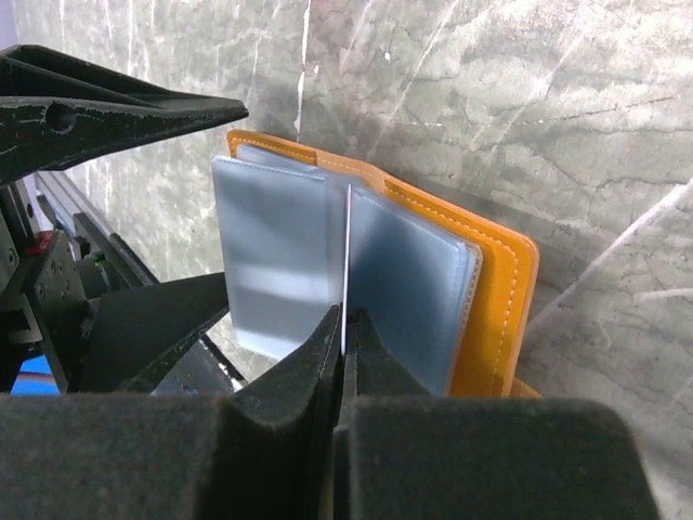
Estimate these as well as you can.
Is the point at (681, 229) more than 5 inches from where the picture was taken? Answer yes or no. no
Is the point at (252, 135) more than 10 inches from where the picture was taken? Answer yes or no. no
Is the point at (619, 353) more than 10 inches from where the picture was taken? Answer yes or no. no
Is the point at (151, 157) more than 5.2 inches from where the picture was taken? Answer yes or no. yes
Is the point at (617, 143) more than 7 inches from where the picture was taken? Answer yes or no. no
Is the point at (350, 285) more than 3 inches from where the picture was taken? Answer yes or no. yes
